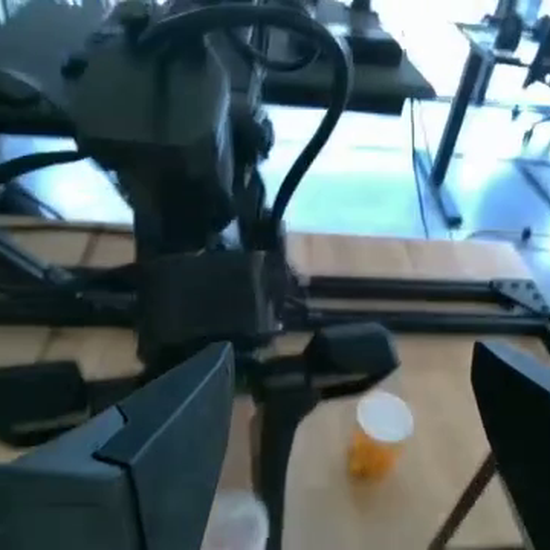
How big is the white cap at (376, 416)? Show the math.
Actual size ≈ 4.3 cm
Edge pixels: (358, 416), (411, 416)
Apparent size = 411 - 358 = 53 px
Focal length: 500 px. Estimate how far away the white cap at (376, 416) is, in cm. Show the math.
Depth = focal length · actual size / apparent size = 500 · 4.3 / 53 = 40.6 cm
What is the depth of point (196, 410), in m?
0.08
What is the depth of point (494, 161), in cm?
309.4
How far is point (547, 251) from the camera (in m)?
2.39
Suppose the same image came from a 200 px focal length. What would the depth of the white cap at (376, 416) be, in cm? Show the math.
Depth = focal length · actual size / apparent size = 200 · 4.3 / 53 = 16.2 cm
